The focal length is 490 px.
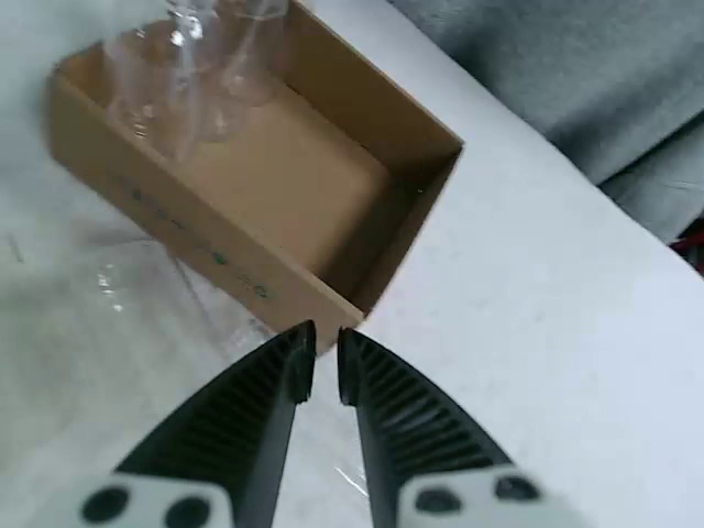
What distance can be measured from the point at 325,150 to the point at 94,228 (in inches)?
5.39

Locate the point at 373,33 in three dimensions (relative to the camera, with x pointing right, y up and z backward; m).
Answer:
(0.009, 0.180, -0.388)

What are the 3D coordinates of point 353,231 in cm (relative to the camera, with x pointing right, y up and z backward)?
(-0.5, 1.9, -28.8)

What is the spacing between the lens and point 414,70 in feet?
1.276

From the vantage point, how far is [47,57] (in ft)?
0.857

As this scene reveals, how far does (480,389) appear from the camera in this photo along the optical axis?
0.280m

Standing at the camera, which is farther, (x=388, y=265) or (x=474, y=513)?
(x=388, y=265)

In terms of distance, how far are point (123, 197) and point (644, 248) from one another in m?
0.400

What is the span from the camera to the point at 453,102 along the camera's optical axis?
394 millimetres

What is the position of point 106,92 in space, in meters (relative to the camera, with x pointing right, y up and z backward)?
(-0.113, 0.076, -0.220)

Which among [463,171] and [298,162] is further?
[463,171]

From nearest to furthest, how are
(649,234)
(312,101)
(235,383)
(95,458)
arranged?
(235,383)
(95,458)
(312,101)
(649,234)

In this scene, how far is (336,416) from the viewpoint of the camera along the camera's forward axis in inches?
9.29

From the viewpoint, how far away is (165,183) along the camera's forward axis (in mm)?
204

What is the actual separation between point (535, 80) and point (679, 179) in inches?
6.00

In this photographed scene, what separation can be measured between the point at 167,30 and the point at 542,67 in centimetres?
31.4

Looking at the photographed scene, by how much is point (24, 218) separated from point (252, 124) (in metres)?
0.125

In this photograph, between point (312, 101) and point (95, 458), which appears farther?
point (312, 101)

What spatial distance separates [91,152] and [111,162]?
1.0 cm

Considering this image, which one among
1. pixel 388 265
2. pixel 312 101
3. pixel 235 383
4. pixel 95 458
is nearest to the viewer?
pixel 235 383

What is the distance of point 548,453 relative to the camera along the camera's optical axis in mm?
281

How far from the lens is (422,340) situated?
277 millimetres

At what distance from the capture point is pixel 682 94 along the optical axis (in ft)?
1.288
